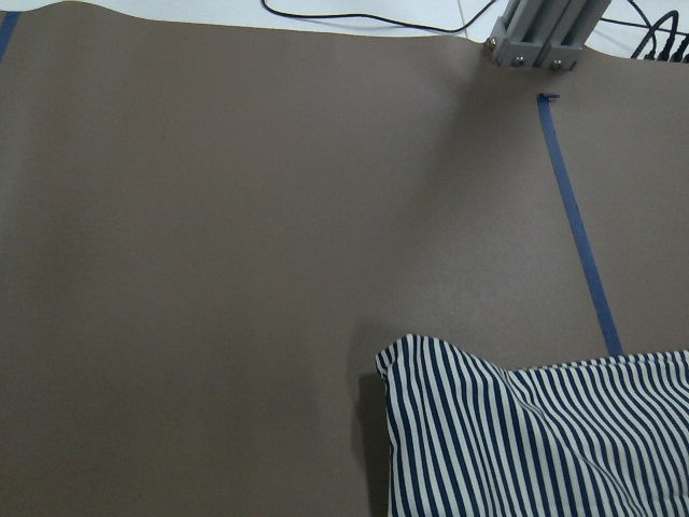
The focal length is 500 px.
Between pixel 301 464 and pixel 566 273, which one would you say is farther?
pixel 566 273

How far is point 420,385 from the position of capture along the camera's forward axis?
0.839 feet

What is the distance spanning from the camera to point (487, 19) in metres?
0.604

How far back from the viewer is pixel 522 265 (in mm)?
320

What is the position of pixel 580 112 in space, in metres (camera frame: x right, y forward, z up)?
(0.185, 0.392, 0.117)

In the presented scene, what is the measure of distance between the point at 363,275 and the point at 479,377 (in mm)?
89

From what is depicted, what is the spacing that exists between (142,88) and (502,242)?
27.0cm

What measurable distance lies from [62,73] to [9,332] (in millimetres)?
192

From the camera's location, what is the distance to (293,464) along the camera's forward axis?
24.9 centimetres

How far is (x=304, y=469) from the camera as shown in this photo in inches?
9.80

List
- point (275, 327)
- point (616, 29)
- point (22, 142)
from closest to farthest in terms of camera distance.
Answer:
point (275, 327)
point (22, 142)
point (616, 29)

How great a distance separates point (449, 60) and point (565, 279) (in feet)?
0.656

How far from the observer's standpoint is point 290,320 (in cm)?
28.5

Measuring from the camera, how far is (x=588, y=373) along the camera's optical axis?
286 millimetres

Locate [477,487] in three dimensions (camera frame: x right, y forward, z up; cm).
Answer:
(6.4, 24.3, -11.0)

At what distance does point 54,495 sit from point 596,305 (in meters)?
0.314

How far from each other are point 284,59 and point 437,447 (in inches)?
11.64

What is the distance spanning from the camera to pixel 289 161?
338 mm

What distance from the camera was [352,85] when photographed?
37.8cm

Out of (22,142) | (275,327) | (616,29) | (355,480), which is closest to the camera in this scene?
(355,480)

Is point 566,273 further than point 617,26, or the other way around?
point 617,26

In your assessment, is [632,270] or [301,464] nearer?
[301,464]

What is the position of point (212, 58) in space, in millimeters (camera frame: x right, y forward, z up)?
(-99, 375, 152)
